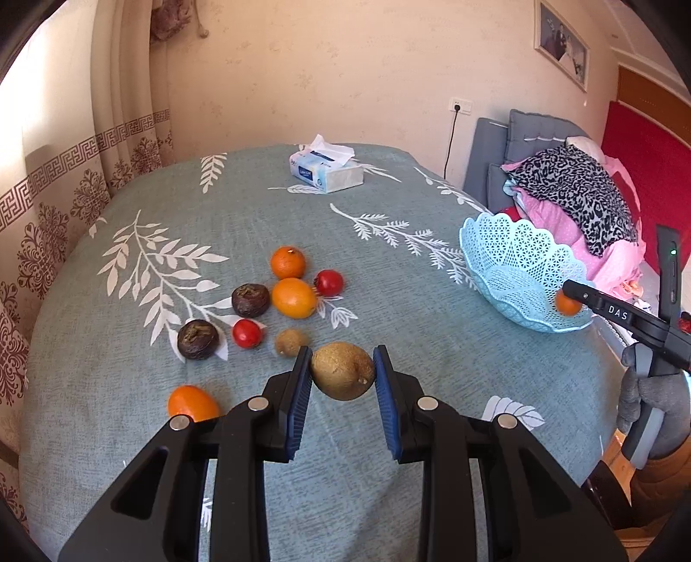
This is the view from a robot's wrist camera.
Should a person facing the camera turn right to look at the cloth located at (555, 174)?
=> No
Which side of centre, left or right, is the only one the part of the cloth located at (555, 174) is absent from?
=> Left
